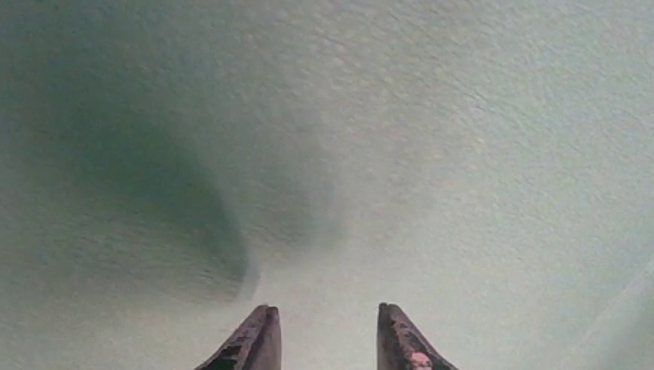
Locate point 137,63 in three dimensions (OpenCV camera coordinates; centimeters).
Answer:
(-3.3, -2.1, 11.6)

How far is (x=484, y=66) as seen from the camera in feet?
0.487

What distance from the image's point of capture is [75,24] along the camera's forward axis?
10.8cm

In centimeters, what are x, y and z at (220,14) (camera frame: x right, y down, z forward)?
(-1.9, -3.0, 11.7)

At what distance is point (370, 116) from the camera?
0.143 m

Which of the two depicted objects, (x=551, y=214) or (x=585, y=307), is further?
(x=585, y=307)

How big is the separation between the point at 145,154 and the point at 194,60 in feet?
0.068

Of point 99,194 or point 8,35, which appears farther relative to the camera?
point 99,194

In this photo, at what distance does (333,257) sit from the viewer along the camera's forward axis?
0.534 ft

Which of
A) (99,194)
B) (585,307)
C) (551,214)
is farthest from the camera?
(585,307)

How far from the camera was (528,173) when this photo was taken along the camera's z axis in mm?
175

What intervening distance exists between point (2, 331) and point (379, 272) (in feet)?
0.300

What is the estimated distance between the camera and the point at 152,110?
0.122m

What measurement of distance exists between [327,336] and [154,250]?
6.1 cm

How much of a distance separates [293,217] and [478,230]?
5.9 cm

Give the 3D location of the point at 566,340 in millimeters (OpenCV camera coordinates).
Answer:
(90, 59, 239)

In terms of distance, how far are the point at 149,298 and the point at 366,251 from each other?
0.055 m

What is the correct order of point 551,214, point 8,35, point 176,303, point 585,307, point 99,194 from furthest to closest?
point 585,307 > point 551,214 > point 176,303 > point 99,194 > point 8,35

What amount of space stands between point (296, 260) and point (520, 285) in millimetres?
84

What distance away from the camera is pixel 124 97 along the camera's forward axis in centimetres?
11.8

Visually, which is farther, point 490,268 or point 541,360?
point 541,360

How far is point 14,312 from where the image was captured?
0.134 m

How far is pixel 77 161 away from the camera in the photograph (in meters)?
0.121
